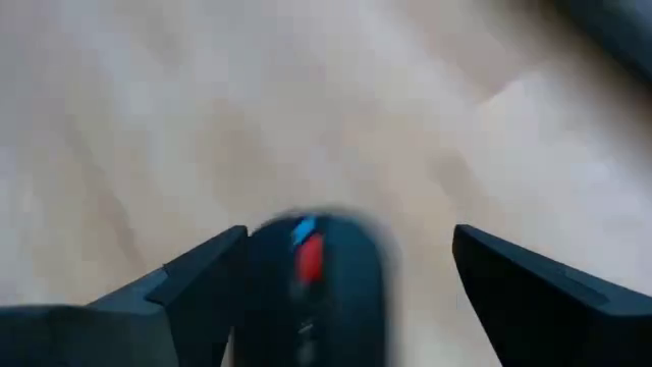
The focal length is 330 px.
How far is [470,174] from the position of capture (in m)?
0.15

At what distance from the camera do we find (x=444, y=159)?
0.16 meters

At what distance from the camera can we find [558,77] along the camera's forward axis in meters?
0.16

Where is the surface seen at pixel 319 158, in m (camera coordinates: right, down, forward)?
(-0.004, -0.013, 0.161)

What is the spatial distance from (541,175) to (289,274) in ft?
0.40

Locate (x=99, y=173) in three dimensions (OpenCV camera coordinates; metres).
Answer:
(-0.117, -0.006, 0.169)

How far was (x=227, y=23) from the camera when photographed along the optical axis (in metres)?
0.18

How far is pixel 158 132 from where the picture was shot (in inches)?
6.76

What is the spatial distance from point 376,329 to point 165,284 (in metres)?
0.08

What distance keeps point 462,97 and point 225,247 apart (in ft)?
0.44

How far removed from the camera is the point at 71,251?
160mm

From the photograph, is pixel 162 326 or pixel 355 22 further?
pixel 355 22

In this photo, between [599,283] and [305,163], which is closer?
[599,283]

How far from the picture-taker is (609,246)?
0.14 meters

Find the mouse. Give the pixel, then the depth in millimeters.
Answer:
(310, 296), 113 millimeters

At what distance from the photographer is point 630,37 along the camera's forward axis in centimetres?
14.4

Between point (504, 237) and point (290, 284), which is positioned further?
point (504, 237)

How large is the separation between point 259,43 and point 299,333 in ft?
0.48
